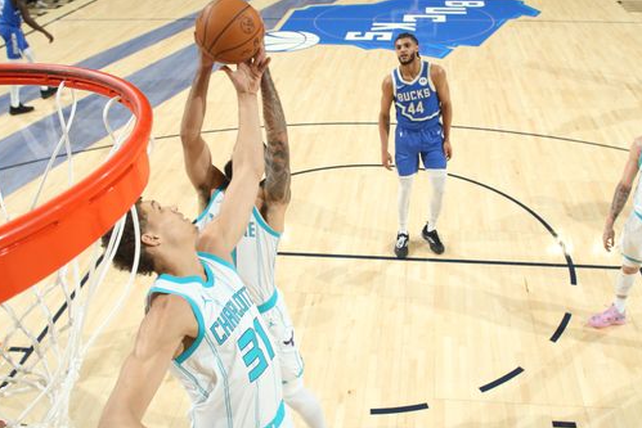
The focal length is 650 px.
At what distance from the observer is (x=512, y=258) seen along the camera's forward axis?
505 centimetres

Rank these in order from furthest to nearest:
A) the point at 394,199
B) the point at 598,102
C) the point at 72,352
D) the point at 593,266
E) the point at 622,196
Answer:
the point at 598,102, the point at 394,199, the point at 593,266, the point at 622,196, the point at 72,352

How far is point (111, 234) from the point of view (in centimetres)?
202

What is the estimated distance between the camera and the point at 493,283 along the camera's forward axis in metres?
4.79

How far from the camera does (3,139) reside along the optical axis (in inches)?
296

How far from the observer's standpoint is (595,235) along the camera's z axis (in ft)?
17.4

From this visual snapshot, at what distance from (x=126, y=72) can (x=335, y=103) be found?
3.34m

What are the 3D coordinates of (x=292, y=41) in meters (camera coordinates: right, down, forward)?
(-0.46, -2.78, 10.56)

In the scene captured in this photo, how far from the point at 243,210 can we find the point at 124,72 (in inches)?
308

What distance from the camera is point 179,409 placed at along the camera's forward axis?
3754mm

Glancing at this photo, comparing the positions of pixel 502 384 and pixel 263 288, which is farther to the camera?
pixel 502 384

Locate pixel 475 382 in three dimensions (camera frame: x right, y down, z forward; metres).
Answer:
(0.94, 1.02, 3.90)

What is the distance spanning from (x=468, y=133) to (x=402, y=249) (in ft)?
8.40

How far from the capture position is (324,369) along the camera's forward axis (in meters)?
4.03

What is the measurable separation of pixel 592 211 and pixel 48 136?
5.92 m

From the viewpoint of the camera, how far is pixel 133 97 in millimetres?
2168

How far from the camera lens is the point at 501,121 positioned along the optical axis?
7444 millimetres

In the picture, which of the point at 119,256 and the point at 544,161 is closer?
the point at 119,256

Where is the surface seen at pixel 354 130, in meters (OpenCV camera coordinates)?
(0.38, -0.94, 7.35)

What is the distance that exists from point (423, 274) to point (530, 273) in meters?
0.80

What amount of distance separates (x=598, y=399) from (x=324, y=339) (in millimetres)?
1695

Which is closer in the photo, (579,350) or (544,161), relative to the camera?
(579,350)

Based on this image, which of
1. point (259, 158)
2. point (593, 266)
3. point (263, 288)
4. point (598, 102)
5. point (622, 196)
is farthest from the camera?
point (598, 102)
